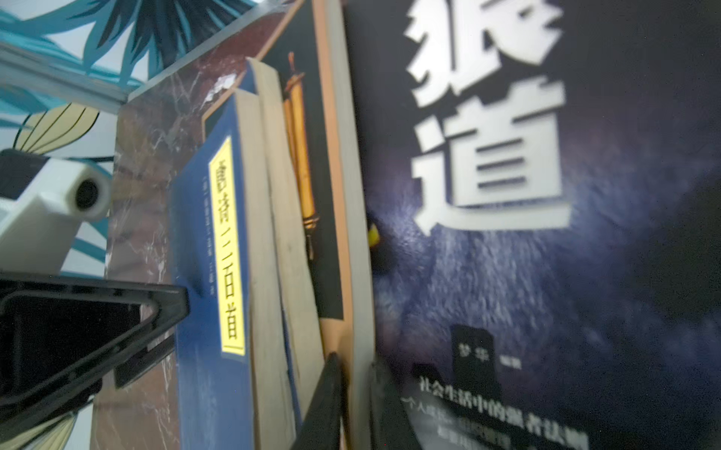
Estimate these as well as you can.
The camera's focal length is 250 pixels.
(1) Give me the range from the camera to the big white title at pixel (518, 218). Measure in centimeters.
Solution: 7.8 cm or so.
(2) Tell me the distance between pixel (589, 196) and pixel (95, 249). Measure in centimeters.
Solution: Around 59.2 cm, point to point.
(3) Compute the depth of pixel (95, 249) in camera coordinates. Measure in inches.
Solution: That's 16.1 in.
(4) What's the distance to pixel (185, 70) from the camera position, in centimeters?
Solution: It's 25.9 cm away.
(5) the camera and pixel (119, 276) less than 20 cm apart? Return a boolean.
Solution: False
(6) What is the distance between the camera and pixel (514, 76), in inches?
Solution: 3.2 in or so.
